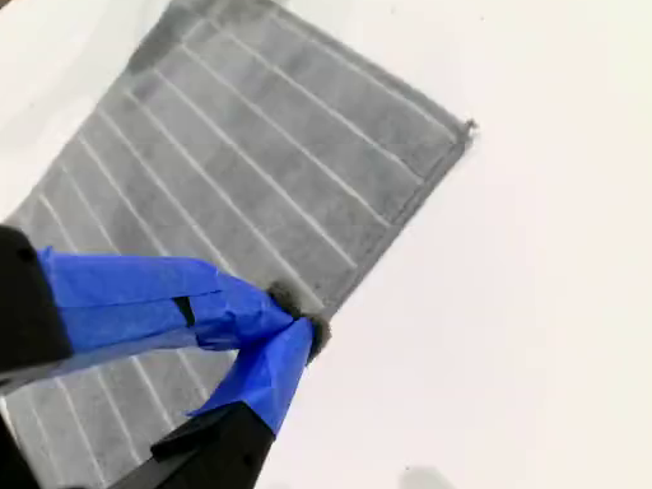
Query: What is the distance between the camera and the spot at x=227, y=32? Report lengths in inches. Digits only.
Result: 15.9
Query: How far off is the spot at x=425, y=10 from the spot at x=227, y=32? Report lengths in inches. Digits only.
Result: 6.4
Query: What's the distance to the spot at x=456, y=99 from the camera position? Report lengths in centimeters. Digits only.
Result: 26.8
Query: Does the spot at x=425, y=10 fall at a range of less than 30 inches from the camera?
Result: Yes
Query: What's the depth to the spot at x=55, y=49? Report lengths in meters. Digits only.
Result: 0.554
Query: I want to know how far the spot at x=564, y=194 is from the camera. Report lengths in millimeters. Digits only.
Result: 224
